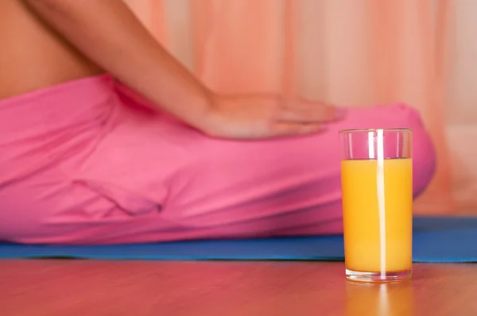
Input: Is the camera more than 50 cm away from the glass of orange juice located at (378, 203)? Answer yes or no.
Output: Yes.
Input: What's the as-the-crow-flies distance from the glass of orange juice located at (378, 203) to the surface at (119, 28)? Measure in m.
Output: They're about 0.391 m apart.
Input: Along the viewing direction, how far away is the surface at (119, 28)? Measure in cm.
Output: Close to 118.8 cm.
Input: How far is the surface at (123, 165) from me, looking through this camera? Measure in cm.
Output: The surface at (123, 165) sits about 123.6 cm away.
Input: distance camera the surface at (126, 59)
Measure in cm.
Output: Roughly 119.7 cm from the viewpoint.
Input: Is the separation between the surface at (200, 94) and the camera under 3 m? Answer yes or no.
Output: Yes.
